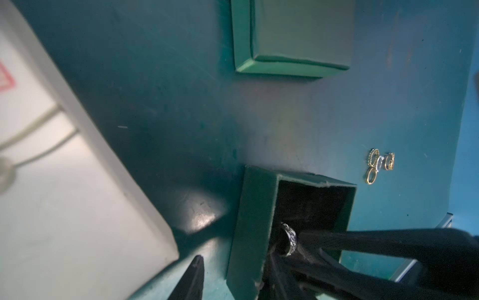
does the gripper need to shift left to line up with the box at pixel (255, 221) No.
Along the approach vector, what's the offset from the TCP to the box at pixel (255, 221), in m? 0.013 m.
